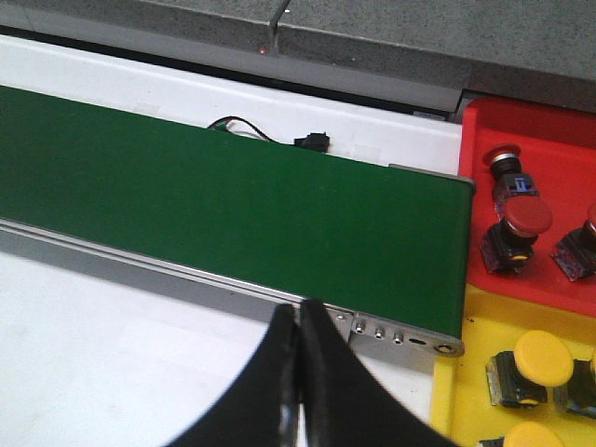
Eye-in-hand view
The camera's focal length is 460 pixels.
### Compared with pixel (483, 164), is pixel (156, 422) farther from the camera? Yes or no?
no

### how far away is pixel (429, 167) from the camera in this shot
approx. 51.1 cm

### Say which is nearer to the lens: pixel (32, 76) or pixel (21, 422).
pixel (21, 422)

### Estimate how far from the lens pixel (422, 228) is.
approx. 38.2 cm

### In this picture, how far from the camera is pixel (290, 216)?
approx. 39.0 cm

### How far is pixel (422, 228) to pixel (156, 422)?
approx. 26.2 cm

